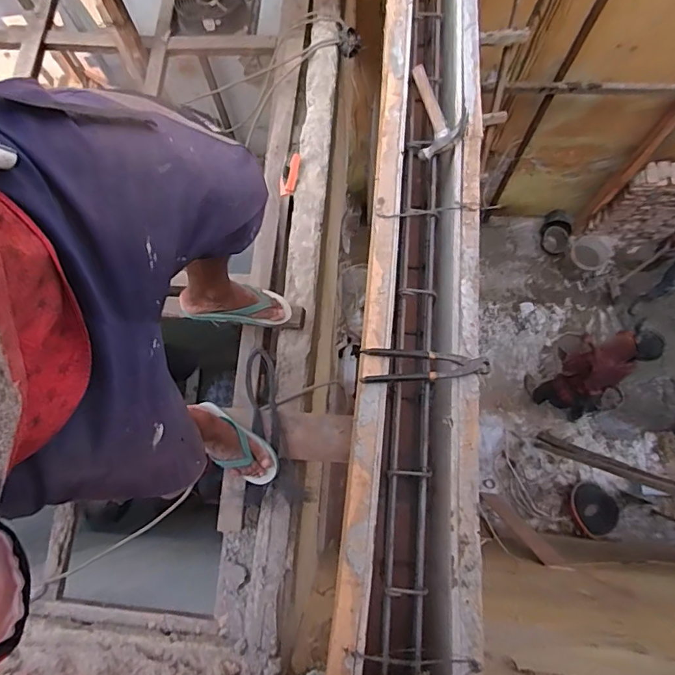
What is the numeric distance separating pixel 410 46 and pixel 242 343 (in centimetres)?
84.8

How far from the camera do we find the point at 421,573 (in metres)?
0.770

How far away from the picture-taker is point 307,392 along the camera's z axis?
127.9 cm

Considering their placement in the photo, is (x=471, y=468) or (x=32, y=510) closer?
(x=32, y=510)

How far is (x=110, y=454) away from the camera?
0.554m

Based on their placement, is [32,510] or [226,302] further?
[226,302]

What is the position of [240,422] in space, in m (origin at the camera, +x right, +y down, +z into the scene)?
(-0.241, 0.211, 1.185)

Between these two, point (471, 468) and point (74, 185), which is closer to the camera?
point (74, 185)

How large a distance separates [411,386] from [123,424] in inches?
25.74

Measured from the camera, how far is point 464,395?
2.675 ft

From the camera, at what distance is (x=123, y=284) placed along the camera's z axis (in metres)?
0.549

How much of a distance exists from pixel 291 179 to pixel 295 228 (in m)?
0.165

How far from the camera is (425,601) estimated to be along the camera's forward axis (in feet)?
2.456

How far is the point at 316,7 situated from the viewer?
5.181 ft

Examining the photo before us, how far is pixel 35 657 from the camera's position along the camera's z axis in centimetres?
108.4

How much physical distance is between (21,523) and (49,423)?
114.1 cm

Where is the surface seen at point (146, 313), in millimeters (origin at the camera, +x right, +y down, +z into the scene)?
(-233, -30, 579)

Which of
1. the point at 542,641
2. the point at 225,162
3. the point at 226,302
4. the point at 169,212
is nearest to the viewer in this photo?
the point at 169,212

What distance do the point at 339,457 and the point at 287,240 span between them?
2.148ft

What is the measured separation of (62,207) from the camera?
18.69 inches

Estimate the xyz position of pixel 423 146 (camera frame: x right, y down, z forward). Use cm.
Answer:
(17.4, -38.9, 97.0)

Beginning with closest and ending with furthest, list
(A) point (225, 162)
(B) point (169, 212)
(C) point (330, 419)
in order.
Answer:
(B) point (169, 212) → (A) point (225, 162) → (C) point (330, 419)

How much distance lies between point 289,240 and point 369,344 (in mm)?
681
